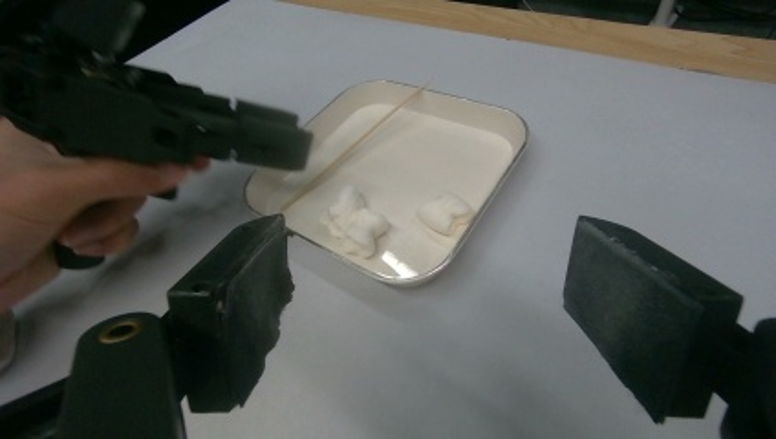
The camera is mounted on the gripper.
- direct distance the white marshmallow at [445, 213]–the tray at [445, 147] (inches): 2.7
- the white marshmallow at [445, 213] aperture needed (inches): 1.0
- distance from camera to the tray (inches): 11.0
